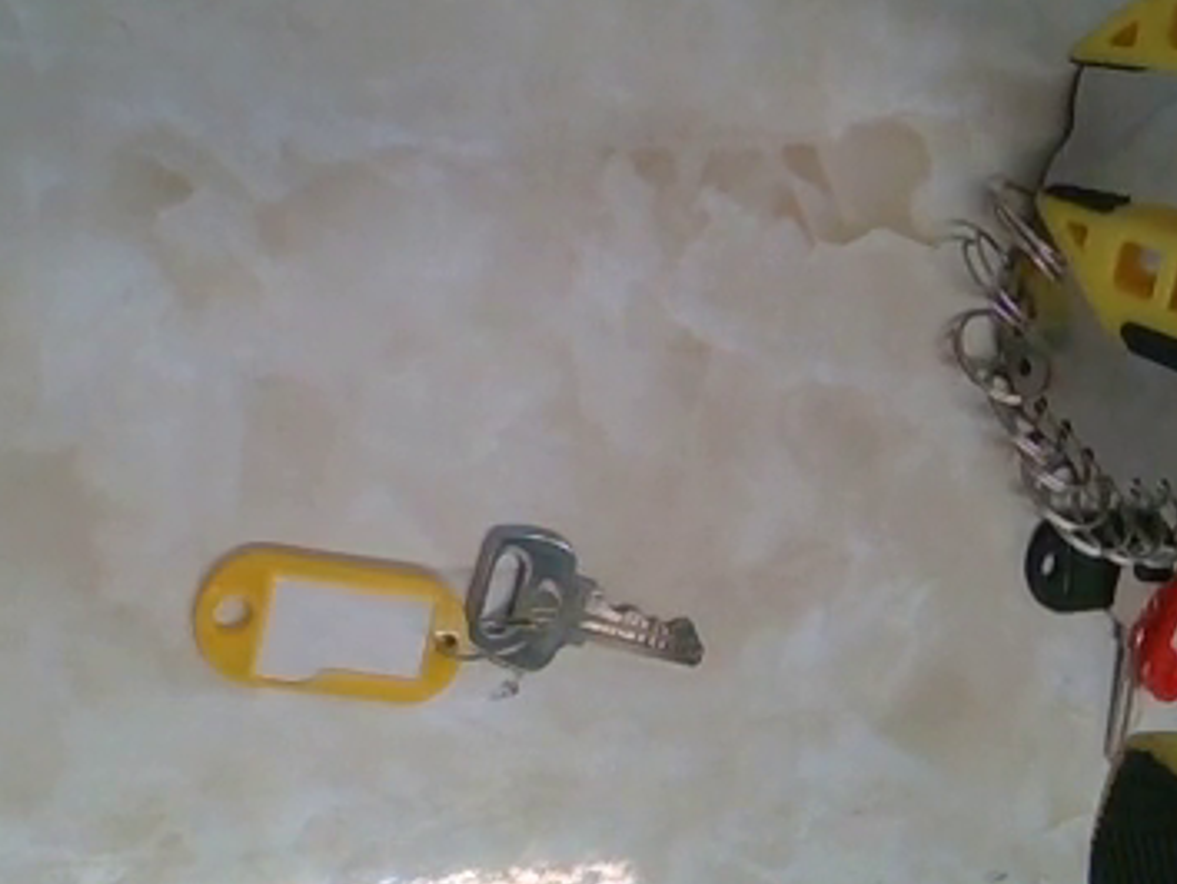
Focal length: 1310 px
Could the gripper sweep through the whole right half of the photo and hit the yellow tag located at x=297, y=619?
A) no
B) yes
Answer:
A
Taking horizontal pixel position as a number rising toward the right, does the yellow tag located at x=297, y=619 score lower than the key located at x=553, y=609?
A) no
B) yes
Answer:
B
